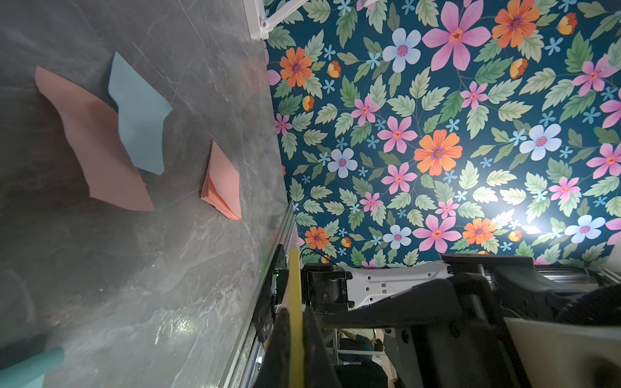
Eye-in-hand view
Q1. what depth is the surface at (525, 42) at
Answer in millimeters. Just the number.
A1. 515

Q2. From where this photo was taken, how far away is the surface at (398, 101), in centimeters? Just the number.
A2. 60.2

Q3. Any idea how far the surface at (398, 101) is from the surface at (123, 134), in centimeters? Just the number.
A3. 63.4

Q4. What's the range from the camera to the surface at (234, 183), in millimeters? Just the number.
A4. 321

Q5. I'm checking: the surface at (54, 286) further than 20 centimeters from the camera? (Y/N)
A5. N

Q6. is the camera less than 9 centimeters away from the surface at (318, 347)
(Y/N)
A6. Y

